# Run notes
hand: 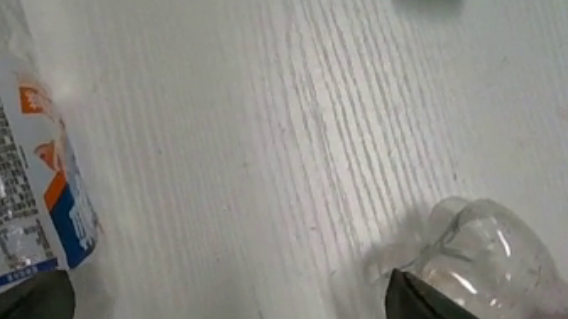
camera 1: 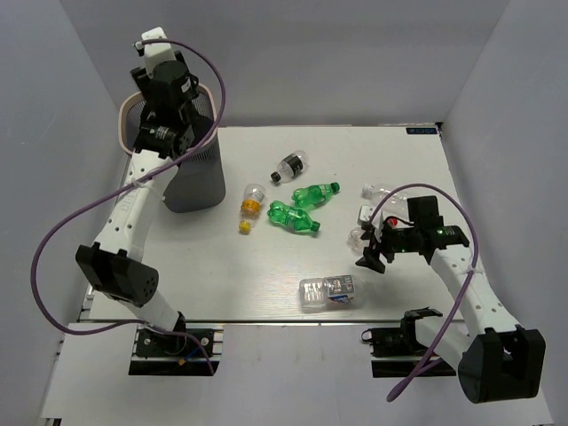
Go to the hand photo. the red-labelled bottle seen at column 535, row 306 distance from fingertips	11.6 cm
